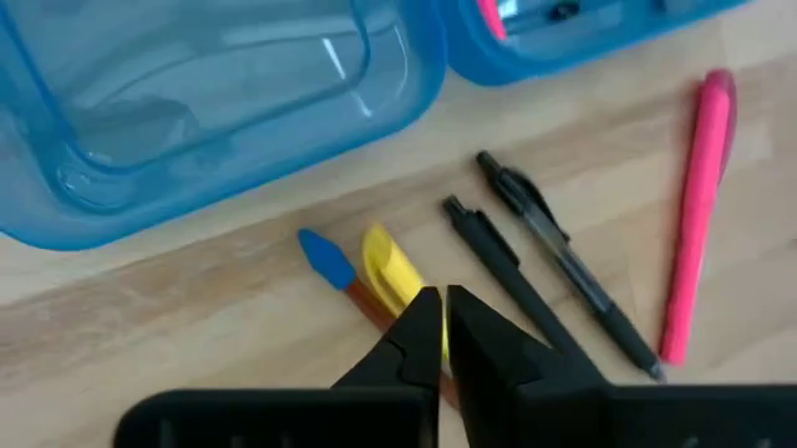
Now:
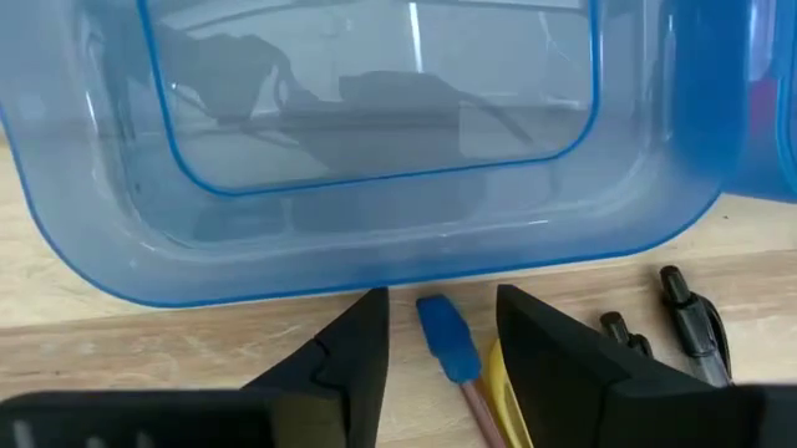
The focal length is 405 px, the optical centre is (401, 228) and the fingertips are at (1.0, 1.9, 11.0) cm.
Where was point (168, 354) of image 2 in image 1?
[111, 306]
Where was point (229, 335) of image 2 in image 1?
[154, 281]
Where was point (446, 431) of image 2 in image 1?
[343, 322]
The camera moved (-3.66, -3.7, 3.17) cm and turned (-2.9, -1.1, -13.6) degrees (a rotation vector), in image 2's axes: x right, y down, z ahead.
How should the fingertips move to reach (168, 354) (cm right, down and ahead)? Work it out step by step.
Same point in image 1: (111, 306)
Lens distortion: small
Corrected for the turn = (111, 306) rotated by (2.9, 1.1, 13.6) degrees = (116, 216)
Shift in y = 216 - 354 = -138 px
Pixels from centre = 216 - 228 = -12 px
Depth = (focal length * move down - pixels from centre * move ahead) / shift = (405 * (-3.7) - (-12) * 3.17) / (-138) = (-1498.5 - (-38.04)) / (-138) = -1460.46 / (-138) = 10.6 cm
Right of the camera = (x - centre x) * depth / focal length = (168 - 401) * 10.6 / 405 = -6.1 cm
Down from the camera = (y - centre y) * depth / focal length = (354 - 228) * 10.6 / 405 = 3.3 cm
Offset = (right, down, depth) - fingertips = (-6.1, 3.3, 10.6) - (1.0, 1.9, 11.0) = (-7.1, 1.4, -0.4) cm
Would the fingertips close on that exact spot? no
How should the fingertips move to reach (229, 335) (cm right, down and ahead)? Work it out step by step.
Same point in image 1: (154, 281)
Lens distortion: small
Corrected for the turn = (154, 281) rotated by (2.9, 1.1, 13.6) degrees = (162, 202)
Shift in y = 202 - 335 = -133 px
Pixels from centre = 202 - 228 = -26 px
Depth = (focal length * move down - pixels from centre * move ahead) / shift = (405 * (-3.7) - (-26) * 3.17) / (-133) = (-1498.5 - (-82.42)) / (-133) = -1416.08 / (-133) = 10.6 cm
Right of the camera = (x - centre x) * depth / focal length = (229 - 401) * 10.6 / 405 = -4.5 cm
Down from the camera = (y - centre y) * depth / focal length = (335 - 228) * 10.6 / 405 = 2.8 cm
Offset = (right, down, depth) - fingertips = (-4.5, 2.8, 10.6) - (1.0, 1.9, 11.0) = (-5.5, 0.9, -0.4) cm
Would the fingertips close on that exact spot? no
